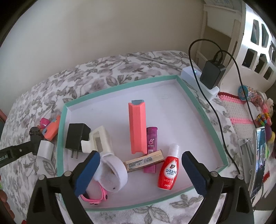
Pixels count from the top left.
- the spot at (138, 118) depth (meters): 0.127
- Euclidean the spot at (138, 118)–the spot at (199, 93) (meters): 0.204
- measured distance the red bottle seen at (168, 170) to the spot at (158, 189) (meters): 0.038
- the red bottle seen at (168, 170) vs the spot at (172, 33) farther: spot at (172, 33)
